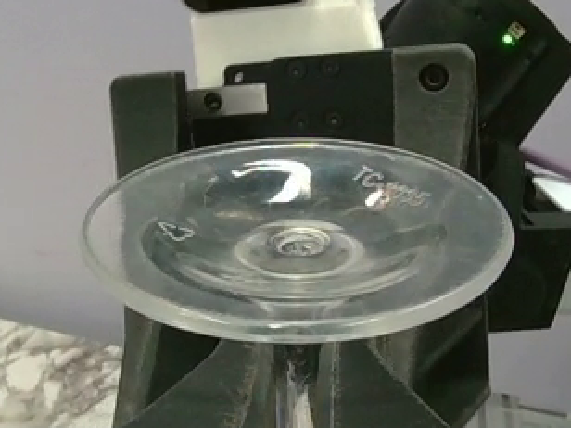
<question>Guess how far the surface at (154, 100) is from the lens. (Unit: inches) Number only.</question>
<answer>8.1</answer>
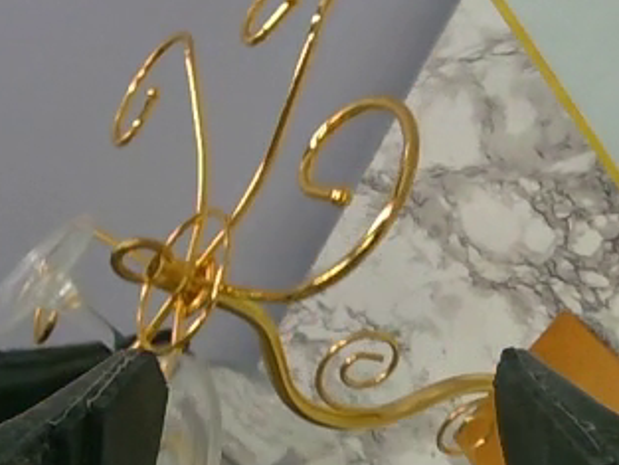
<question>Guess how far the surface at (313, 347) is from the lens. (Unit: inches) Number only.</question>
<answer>28.9</answer>
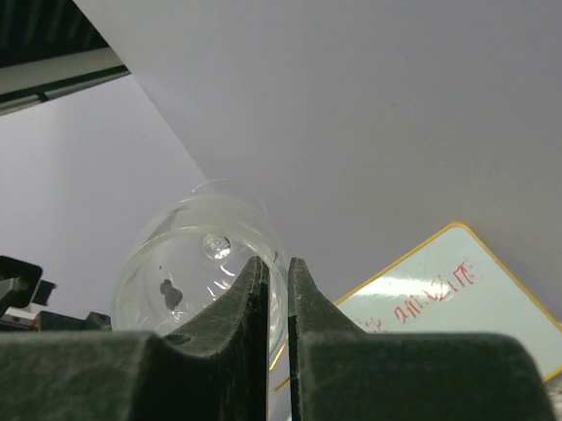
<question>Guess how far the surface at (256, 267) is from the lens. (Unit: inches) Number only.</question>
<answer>5.1</answer>
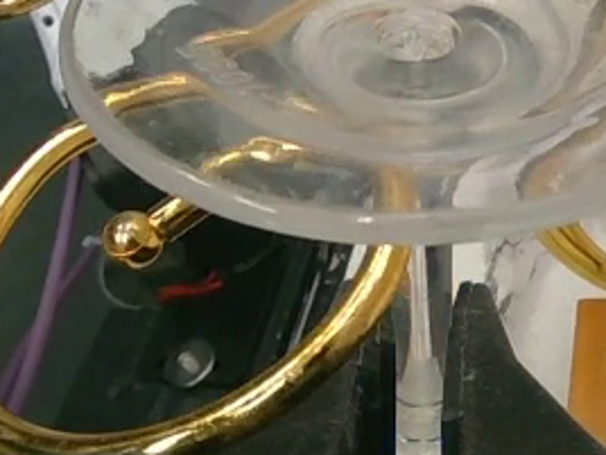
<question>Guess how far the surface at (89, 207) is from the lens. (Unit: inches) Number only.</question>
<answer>25.6</answer>
